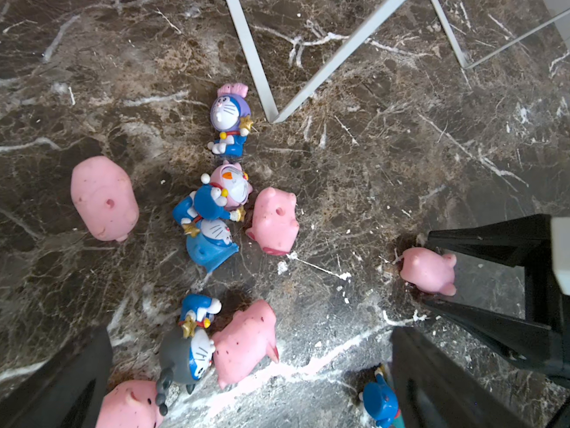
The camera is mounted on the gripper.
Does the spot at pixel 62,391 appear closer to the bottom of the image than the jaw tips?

Yes.

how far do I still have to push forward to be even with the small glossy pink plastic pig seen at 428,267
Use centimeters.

About 11.9 cm.

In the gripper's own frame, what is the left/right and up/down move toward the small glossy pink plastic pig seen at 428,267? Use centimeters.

Move the gripper 14.7 cm right and 8.4 cm down.

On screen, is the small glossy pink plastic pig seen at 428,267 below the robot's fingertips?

No.

